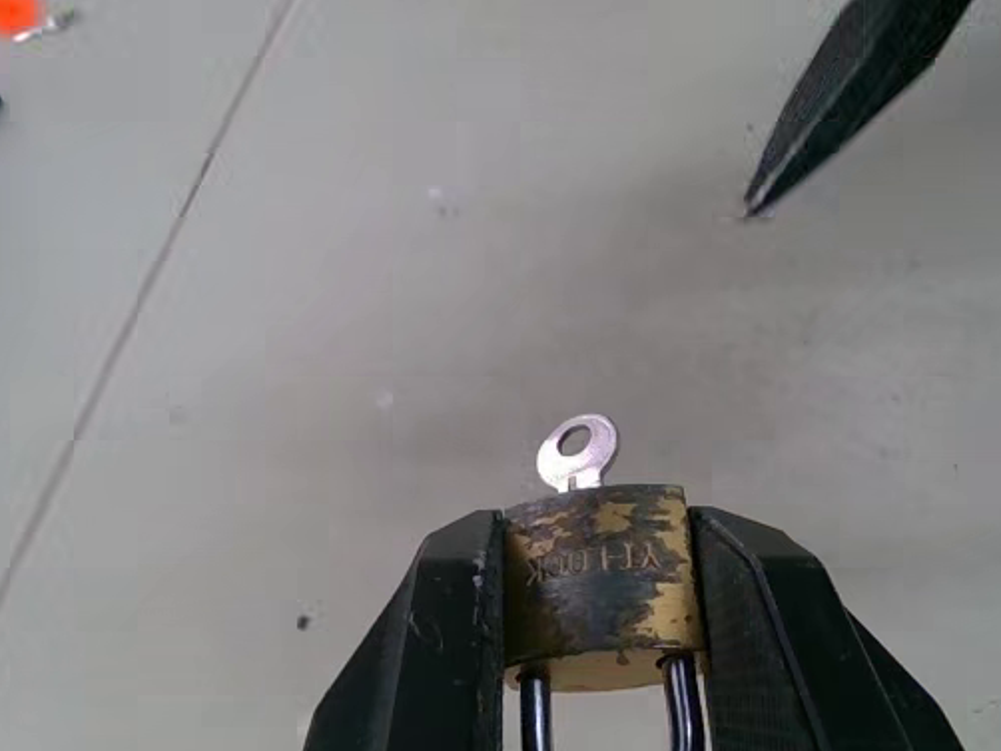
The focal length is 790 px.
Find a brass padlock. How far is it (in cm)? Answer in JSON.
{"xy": [595, 588], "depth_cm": 8.9}
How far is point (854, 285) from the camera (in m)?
0.202
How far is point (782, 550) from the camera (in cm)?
7.9
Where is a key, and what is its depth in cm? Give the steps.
Location: (575, 453)
Edges: (537, 454), (615, 454)
Size in the image = 615 - 537 = 78 px
Physical size: about 1.1 cm
Distance from the camera = focal length * physical size / size in the image = 790 * 1.1 / 78 = 11.1 cm
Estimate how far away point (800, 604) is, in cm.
7.1
